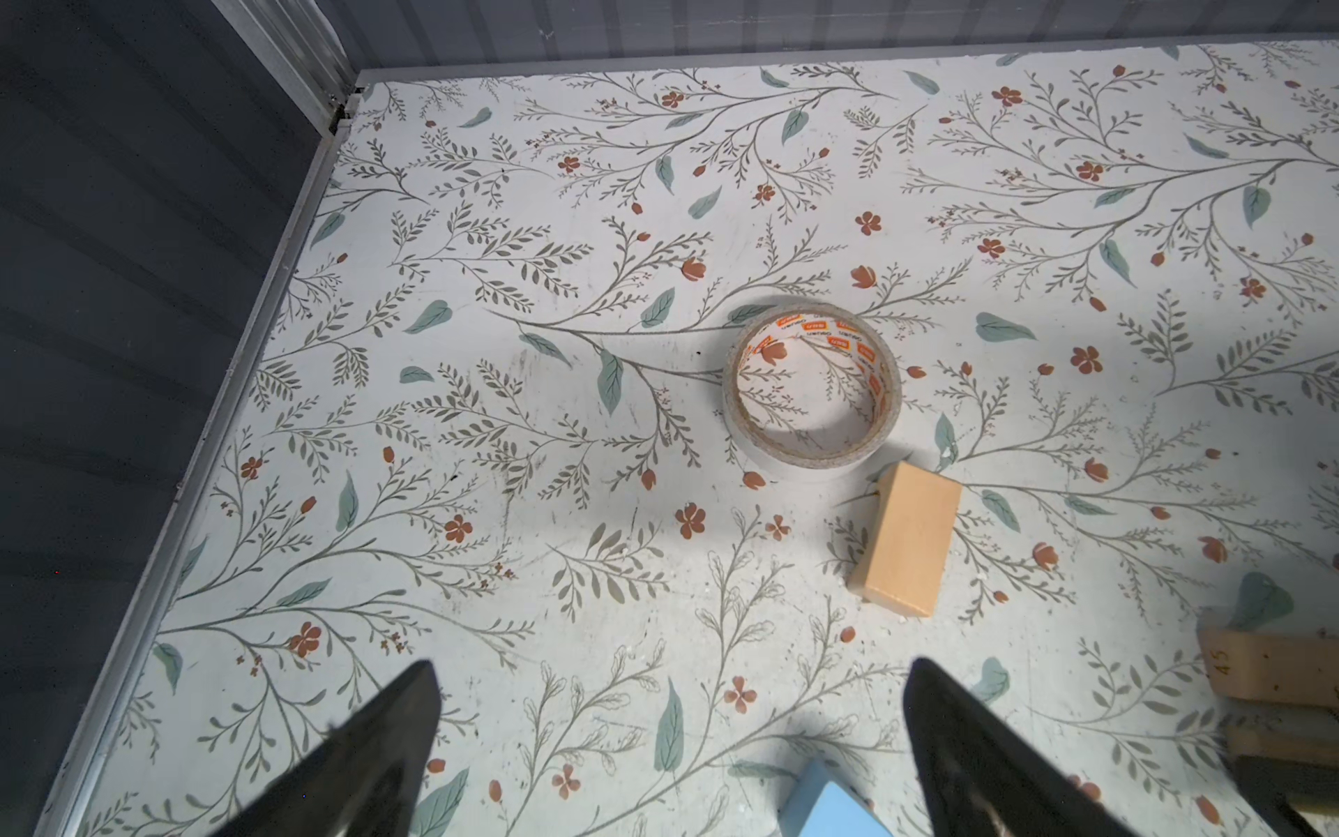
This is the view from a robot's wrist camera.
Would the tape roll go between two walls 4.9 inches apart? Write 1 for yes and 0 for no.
1

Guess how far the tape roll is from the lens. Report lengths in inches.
10.6 inches

